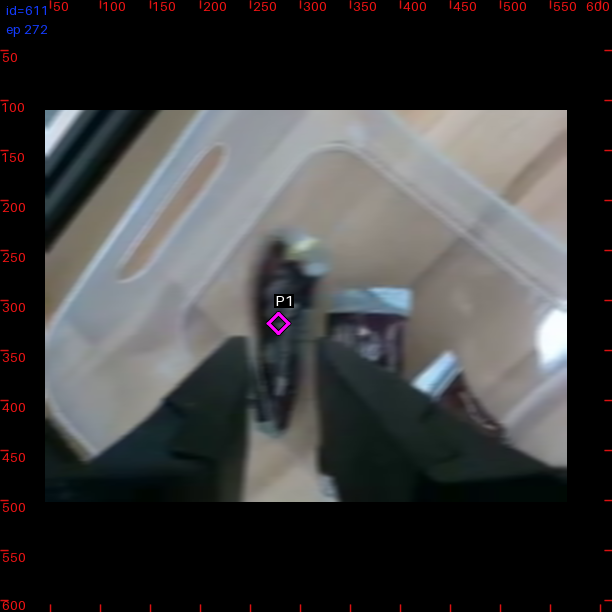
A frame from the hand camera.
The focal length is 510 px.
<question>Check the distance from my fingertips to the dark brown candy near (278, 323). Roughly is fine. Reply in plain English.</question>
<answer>I estimate 8 cm.</answer>
